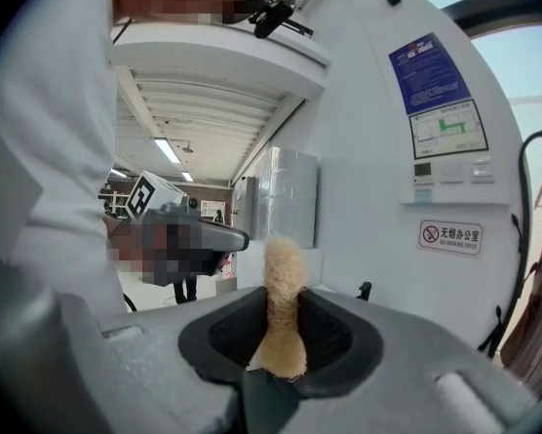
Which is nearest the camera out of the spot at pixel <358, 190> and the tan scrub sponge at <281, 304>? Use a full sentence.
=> Of the spot at pixel <358, 190> and the tan scrub sponge at <281, 304>, the one in front from the camera's view is the tan scrub sponge at <281, 304>.
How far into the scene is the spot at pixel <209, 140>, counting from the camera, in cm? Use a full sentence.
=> The estimated depth of the spot at pixel <209, 140> from the camera is 277.2cm.
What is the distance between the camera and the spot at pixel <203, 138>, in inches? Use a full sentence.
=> From the lens, the spot at pixel <203, 138> is about 104.4in away.
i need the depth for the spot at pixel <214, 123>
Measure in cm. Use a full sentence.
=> Seen from the camera, the spot at pixel <214, 123> lies at a depth of 212.0cm.
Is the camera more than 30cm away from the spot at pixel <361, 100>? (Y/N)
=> Y
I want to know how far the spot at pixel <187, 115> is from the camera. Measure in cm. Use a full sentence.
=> In this image, the depth of the spot at pixel <187, 115> is roughly 185.3cm.
